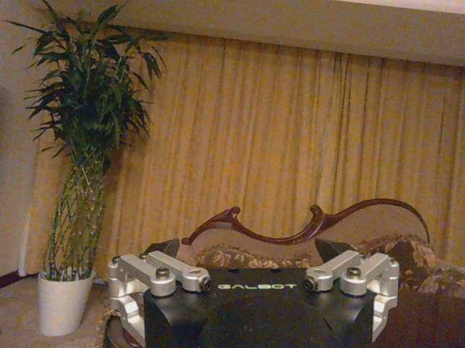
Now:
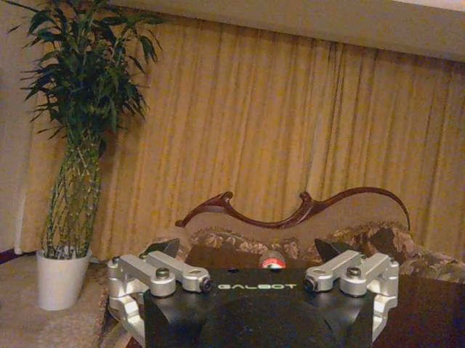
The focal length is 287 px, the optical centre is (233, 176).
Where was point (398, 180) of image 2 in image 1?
[413, 191]
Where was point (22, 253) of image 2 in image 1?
[26, 275]
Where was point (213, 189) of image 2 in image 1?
[220, 205]
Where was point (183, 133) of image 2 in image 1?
[188, 148]
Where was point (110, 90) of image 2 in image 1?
[114, 106]
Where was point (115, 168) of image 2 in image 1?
[120, 186]
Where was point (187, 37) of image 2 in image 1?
[191, 53]
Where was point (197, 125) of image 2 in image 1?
[202, 140]
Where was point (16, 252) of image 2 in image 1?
[20, 274]
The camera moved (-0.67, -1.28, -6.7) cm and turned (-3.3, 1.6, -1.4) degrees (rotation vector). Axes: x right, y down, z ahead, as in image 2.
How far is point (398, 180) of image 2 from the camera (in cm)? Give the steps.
Match in image 1: (413, 191)
Lens distortion: small
Without the rotation = (413, 191) rotated by (3.3, -1.6, 1.4) degrees = (402, 179)
Disparity in x = 402 − 398 = 4 px, too small to triangulate
Depth ≈ 264.1 cm
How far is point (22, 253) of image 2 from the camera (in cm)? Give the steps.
Match in image 1: (26, 275)
Lens distortion: small
Without the rotation = (26, 275) rotated by (3.3, -1.6, 1.4) degrees = (15, 254)
Disparity in x = 15 − 22 = -7 px, too small to triangulate
Depth ≈ 253.3 cm
